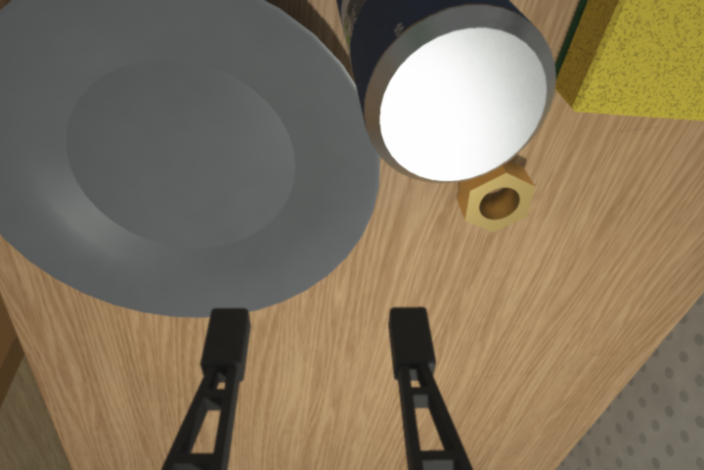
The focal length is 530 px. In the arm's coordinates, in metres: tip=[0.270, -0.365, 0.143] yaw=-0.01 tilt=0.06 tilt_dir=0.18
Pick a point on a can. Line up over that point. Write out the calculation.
Can: at (448, 82)
Going straight down, the gripper lands at: (301, 38)
Error right in the image ≈ 0.037 m
Error up in the image ≈ 0.030 m, after correcting for the viewing angle (in raw pixels, the point is below the landing spot)
Image right, in the arm's axes = (cos(yaw), sin(yaw)) = (cos(-0.01), sin(-0.01)) = (1.000, -0.010)
Image up, in the arm's axes = (-sin(yaw), cos(yaw)) = (0.010, 1.000)
Move = error right · image right + error up · image up = 0.037 · (1.000, -0.010) + 0.030 · (0.010, 1.000) = (0.037, 0.030) m
Target = tip + move = (0.270, -0.365) + (0.037, 0.030) = (0.307, -0.335) m
Length of the move = √(0.037² + 0.030²) = 0.048 m
Lined up before the move (within 0.02 m)? 0.048 ≥ 0.02, so no
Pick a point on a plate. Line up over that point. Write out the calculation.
Plate: at (164, 149)
Going straight down, the gripper lands at: (301, 38)
Error right in the image ≈ -0.076 m
Error up in the image ≈ -0.066 m
Image right, in the arm's axes = (cos(yaw), sin(yaw)) = (cos(-0.01), sin(-0.01)) = (1.000, -0.010)
Image up, in the arm's axes = (-sin(yaw), cos(yaw)) = (0.010, 1.000)
Move = error right · image right + error up · image up = -0.076 · (1.000, -0.010) + (-0.066) · (0.010, 1.000) = (-0.077, -0.065) m
Target = tip + move = (0.270, -0.365) + (-0.077, -0.065) = (0.193, -0.430) m
Length of the move = √((-0.077)² + (-0.065)²) = 0.101 m
Lined up before the move (within 0.02 m)? 0.101 ≥ 0.02, so no
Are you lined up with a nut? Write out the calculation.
Nut: at (500, 205)
Going straight down, the gripper lands at: (301, 38)
Error right in the image ≈ 0.120 m
Error up in the image ≈ -0.111 m
Image right, in the arm's axes = (cos(yaw), sin(yaw)) = (cos(-0.01), sin(-0.01)) = (1.000, -0.010)
Image up, in the arm's axes = (-sin(yaw), cos(yaw)) = (0.010, 1.000)
Move = error right · image right + error up · image up = 0.120 · (1.000, -0.010) + (-0.111) · (0.010, 1.000) = (0.119, -0.112) m
Target = tip + move = (0.270, -0.365) + (0.119, -0.112) = (0.389, -0.477) m
Length of the move = √(0.119² + (-0.112)²) = 0.163 m
Lined up (within 0.02 m)? 0.163 ≥ 0.02, so no
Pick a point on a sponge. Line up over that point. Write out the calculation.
Sponge: at (660, 59)
Going straight down, the gripper lands at: (301, 38)
Error right in the image ≈ 0.167 m
Error up in the image ≈ -0.007 m
Image right, in the arm's axes = (cos(yaw), sin(yaw)) = (cos(-0.01), sin(-0.01)) = (1.000, -0.010)
Image up, in the arm's axes = (-sin(yaw), cos(yaw)) = (0.010, 1.000)
Move = error right · image right + error up · image up = 0.167 · (1.000, -0.010) + (-0.007) · (0.010, 1.000) = (0.167, -0.009) m
Target = tip + move = (0.270, -0.365) + (0.167, -0.009) = (0.437, -0.374) m
Length of the move = √(0.167² + (-0.009)²) = 0.167 m
Lined up before the move (within 0.02 m)? 0.167 ≥ 0.02, so no
